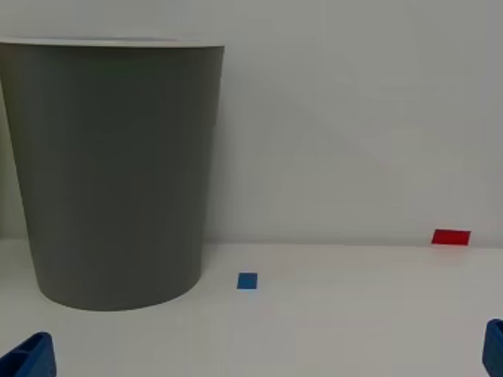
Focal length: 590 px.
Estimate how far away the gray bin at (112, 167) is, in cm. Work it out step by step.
Real size ≈ 16.3 cm
Edges: (19, 173), (208, 176)
Size in pixels = √((208 - 19)² + (176 - 173)²) = 189 px
Depth = focal length · real size / size in pixels = 590 · 16.3 / 189 = 50.9 cm
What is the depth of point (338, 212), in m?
0.689
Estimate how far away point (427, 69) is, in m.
0.643
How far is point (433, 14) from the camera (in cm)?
62.5
